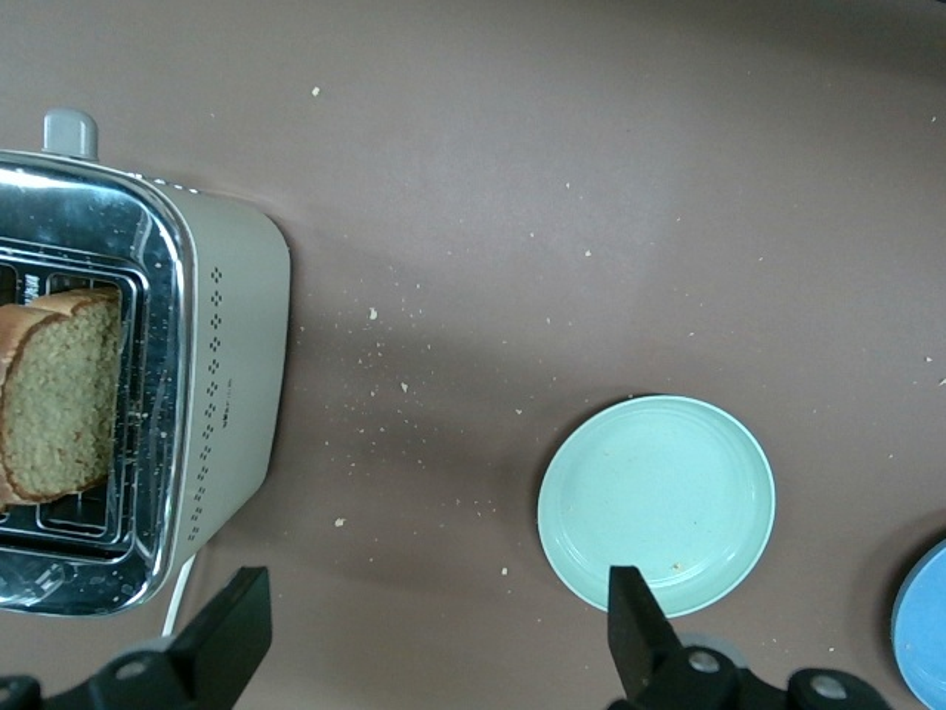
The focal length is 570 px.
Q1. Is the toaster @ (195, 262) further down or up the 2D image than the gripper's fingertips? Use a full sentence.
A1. In the 2D image, the toaster @ (195, 262) appears further up.

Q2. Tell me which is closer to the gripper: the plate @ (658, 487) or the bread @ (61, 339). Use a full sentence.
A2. For the plate @ (658, 487) versus the bread @ (61, 339), the item nearer the tool tip is the bread.

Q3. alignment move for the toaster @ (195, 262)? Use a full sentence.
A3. To center the toaster @ (195, 262) on the tool axis, the gripper moves 13.7 cm left and 10.2 cm up.

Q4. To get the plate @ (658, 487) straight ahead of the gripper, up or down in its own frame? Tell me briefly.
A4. Shift down.

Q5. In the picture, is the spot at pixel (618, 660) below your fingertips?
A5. Yes.

